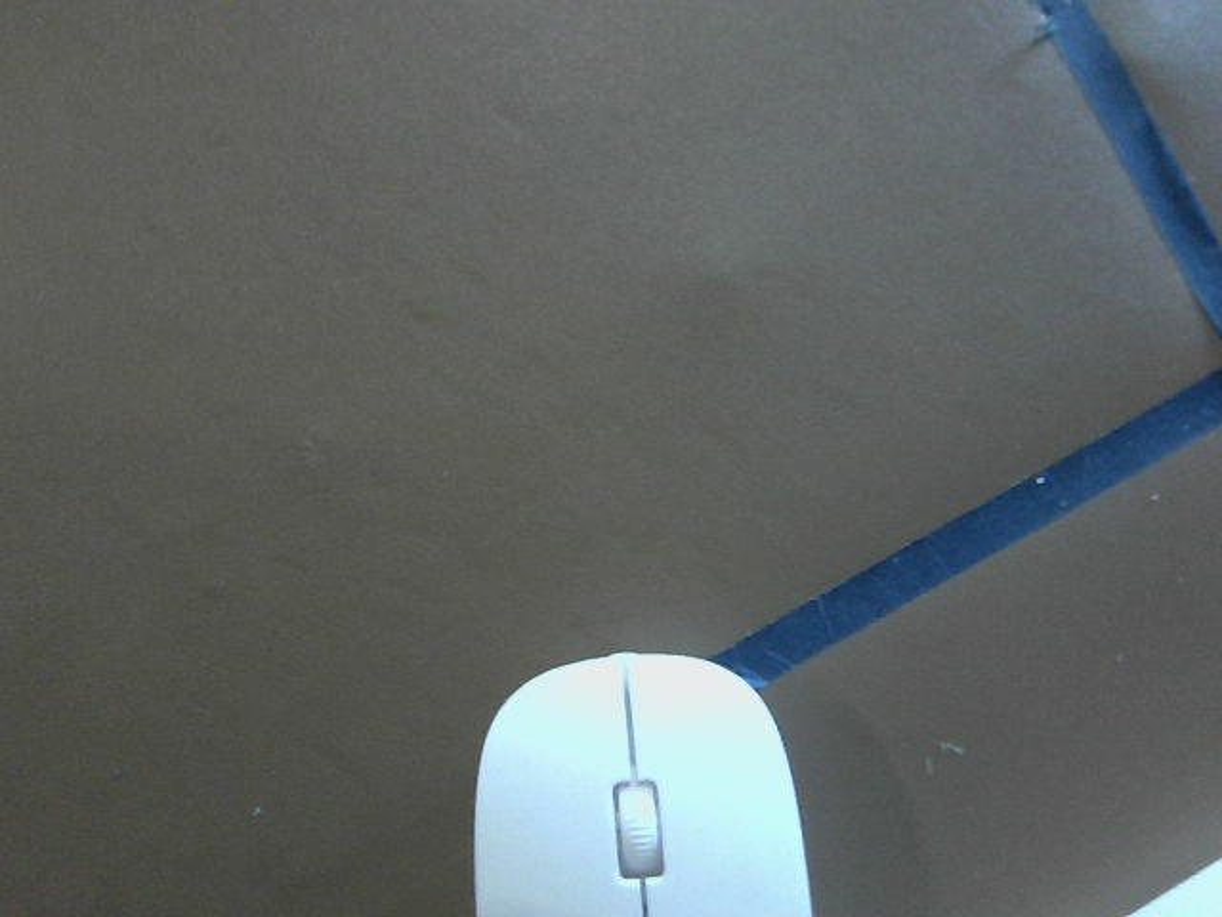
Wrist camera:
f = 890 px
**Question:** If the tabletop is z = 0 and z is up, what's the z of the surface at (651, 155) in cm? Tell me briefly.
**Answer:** It's 0.0 cm up.

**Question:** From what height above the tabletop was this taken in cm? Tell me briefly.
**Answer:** The camera is at 17.3 cm.

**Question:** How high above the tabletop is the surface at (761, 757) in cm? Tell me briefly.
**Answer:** It's 1.9 cm up.

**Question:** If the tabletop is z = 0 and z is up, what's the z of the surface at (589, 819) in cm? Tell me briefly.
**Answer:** It's 2.2 cm up.

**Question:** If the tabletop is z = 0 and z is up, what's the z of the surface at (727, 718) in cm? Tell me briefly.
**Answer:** Its height is 1.8 cm.

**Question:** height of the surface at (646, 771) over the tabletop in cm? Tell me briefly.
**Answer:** It's 2.1 cm up.

